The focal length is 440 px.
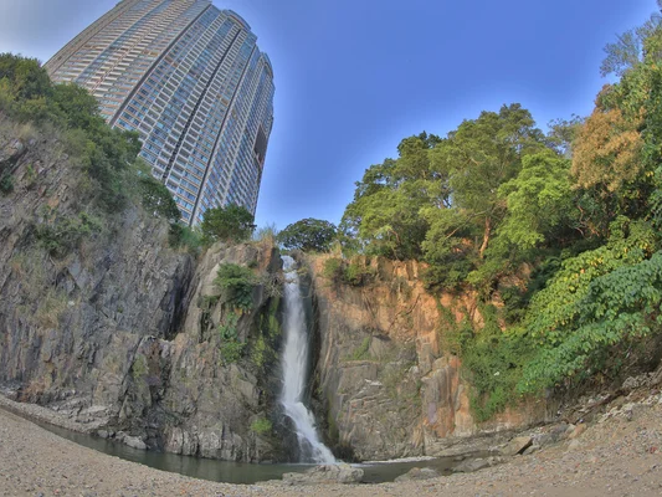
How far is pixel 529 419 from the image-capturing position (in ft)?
66.9

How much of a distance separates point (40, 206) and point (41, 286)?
172 inches

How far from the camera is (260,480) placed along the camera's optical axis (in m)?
14.1

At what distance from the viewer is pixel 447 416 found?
22034 millimetres

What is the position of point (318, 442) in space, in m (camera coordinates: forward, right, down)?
(21.86, -0.62, 9.66)

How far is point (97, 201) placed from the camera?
84.0 feet

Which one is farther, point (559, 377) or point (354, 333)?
point (354, 333)

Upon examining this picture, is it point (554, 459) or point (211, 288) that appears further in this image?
point (211, 288)

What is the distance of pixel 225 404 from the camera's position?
20.9 meters

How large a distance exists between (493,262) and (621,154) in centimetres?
837

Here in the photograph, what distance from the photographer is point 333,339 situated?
26.5 m

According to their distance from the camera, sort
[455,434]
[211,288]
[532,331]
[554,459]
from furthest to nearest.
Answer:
[211,288] → [455,434] → [532,331] → [554,459]

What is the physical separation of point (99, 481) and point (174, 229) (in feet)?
88.6

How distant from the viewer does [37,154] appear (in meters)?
22.7

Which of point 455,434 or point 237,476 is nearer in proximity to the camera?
point 237,476

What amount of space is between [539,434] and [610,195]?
9487 mm

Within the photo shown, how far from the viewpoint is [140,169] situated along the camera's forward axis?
117 feet

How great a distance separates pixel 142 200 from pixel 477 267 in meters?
24.7

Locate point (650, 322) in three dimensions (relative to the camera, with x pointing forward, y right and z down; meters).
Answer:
(14.05, 10.02, 2.32)

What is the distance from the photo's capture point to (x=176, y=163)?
7930cm

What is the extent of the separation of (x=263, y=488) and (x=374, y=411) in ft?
43.6

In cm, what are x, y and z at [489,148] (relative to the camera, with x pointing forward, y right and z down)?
(2416, 864, -543)

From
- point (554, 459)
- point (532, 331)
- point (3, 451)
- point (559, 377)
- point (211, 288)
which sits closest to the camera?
point (3, 451)
